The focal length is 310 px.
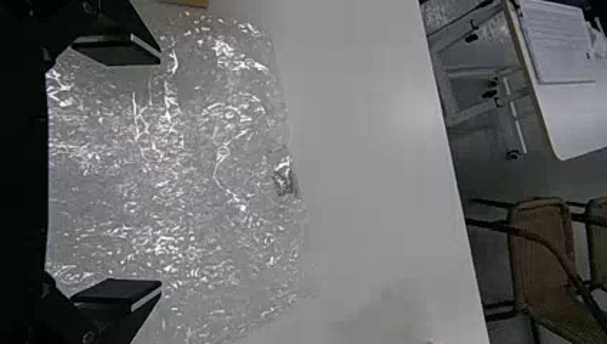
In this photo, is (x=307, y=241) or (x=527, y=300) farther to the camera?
(x=527, y=300)

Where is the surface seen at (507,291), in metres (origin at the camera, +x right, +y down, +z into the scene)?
(1.118, 0.681, 1.731)

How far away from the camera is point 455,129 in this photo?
1725mm

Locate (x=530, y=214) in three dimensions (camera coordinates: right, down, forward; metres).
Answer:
(0.847, 0.167, 1.176)

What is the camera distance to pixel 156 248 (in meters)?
0.212

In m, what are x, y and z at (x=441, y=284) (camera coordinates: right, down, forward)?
(0.167, 0.143, 0.387)

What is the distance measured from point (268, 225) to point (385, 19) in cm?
33.4

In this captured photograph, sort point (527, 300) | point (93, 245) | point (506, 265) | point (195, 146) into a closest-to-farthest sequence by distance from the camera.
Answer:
1. point (93, 245)
2. point (195, 146)
3. point (527, 300)
4. point (506, 265)

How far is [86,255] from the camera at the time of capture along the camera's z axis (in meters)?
0.193

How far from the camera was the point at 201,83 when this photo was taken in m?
0.247

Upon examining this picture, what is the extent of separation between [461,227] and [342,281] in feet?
0.665

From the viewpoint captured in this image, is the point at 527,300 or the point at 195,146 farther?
the point at 527,300

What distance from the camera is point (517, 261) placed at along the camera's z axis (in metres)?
1.125

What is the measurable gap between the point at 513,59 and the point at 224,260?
2.477 meters

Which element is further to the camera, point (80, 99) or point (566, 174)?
point (566, 174)

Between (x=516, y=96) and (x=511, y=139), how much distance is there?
1.244 metres

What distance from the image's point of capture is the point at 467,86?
1769 mm

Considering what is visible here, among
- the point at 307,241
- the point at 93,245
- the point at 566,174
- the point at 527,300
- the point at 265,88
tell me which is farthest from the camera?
the point at 566,174

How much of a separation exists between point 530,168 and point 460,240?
6.667 feet

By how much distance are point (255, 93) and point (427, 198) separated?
0.261 metres

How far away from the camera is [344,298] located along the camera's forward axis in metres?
0.320

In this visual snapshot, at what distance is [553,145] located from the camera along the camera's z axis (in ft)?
2.569

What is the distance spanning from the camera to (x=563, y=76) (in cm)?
85.3
